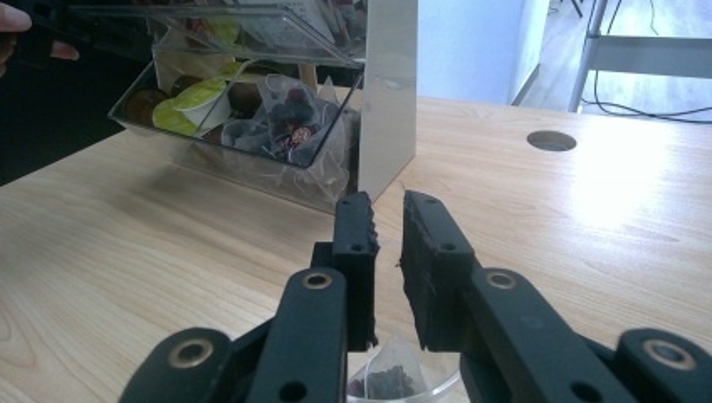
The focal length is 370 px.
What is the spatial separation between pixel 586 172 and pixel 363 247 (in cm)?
35.0

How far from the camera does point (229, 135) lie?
0.324 meters

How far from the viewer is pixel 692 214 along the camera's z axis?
0.290 meters

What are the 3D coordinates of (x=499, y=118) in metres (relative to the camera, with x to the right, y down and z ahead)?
(0.182, -0.104, 0.459)

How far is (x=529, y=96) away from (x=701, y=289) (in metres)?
2.030

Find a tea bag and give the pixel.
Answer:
(387, 380)

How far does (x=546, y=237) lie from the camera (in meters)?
0.285

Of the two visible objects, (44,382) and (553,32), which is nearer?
(44,382)

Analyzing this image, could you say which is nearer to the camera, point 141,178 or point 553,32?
point 141,178

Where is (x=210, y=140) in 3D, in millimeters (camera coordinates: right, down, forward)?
(-128, -54, 323)

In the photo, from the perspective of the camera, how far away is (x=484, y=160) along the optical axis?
38.2cm

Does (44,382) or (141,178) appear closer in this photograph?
(44,382)

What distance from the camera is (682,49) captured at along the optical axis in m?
1.392

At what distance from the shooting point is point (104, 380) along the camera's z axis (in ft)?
0.717

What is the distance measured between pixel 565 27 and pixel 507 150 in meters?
3.465

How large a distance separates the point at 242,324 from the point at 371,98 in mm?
190

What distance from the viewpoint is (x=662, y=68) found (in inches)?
57.13

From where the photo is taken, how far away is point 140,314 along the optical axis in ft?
0.843
